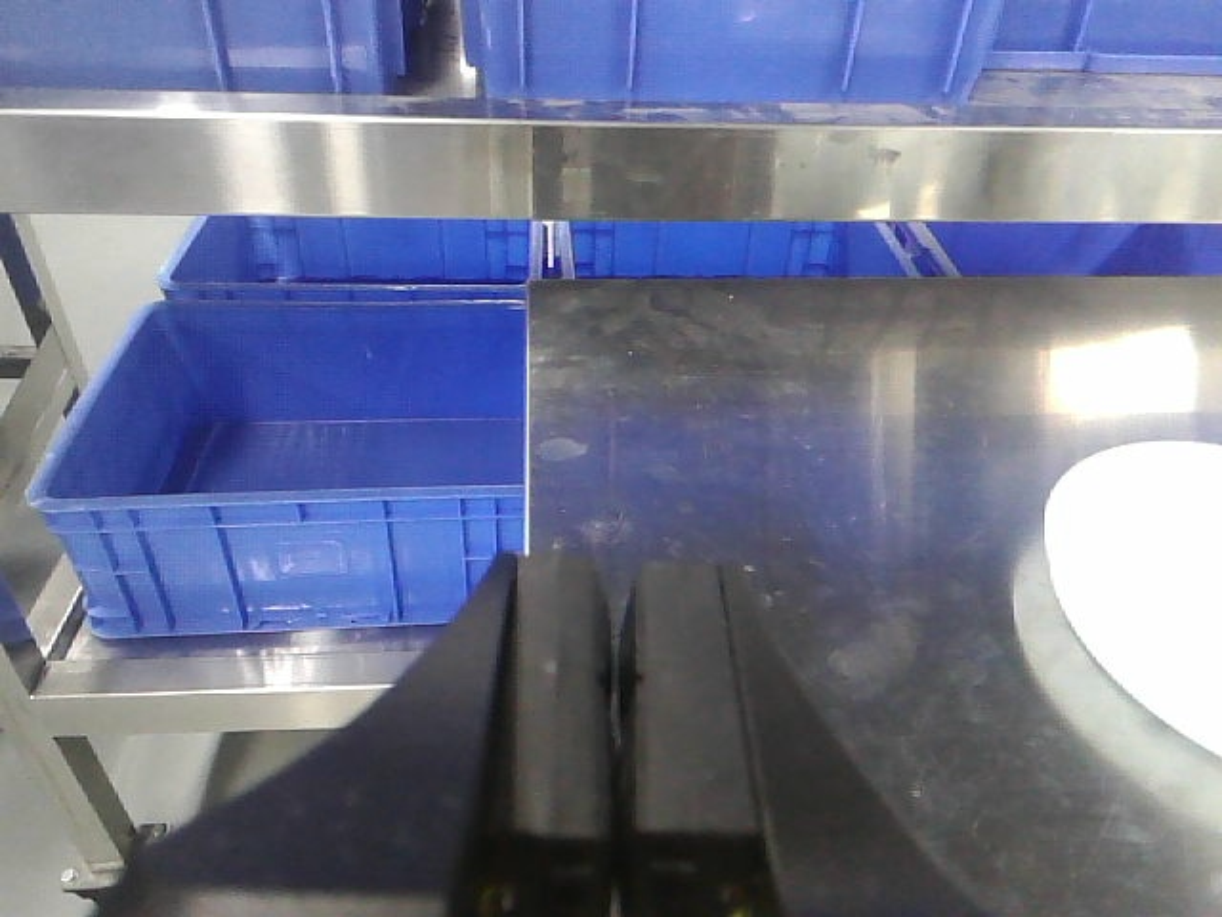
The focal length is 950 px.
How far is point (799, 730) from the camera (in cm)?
8.4
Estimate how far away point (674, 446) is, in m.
0.466
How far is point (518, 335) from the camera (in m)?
1.074
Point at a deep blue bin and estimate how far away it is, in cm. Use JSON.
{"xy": [541, 48], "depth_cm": 54.7}
